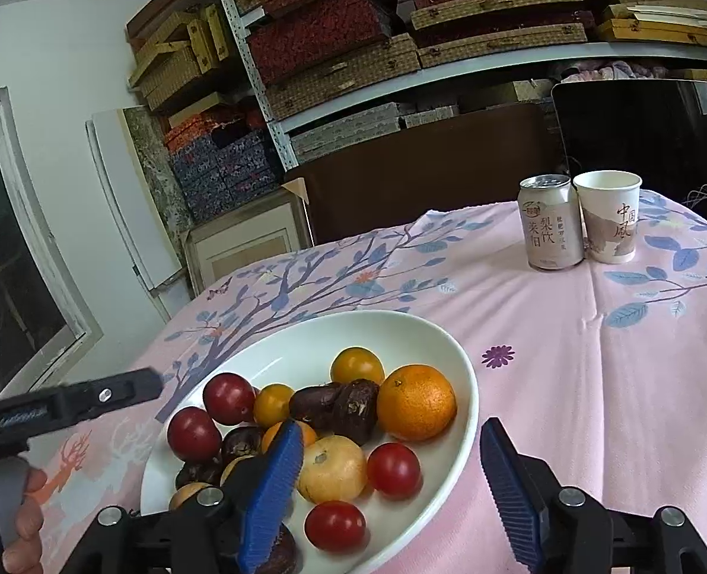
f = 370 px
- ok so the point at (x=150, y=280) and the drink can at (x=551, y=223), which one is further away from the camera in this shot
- The point at (x=150, y=280).
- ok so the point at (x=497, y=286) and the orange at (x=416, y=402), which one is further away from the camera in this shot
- The point at (x=497, y=286).
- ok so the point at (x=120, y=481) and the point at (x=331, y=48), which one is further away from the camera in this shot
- The point at (x=331, y=48).
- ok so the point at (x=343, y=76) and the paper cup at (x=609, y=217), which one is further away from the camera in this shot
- The point at (x=343, y=76).
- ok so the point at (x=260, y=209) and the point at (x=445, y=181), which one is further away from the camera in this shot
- The point at (x=260, y=209).
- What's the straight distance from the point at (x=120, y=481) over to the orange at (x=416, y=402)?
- 318 mm.
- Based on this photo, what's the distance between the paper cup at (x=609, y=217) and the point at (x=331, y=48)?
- 1005 mm.
